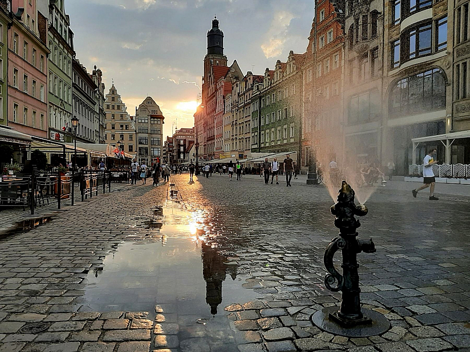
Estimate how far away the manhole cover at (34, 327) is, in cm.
303.3
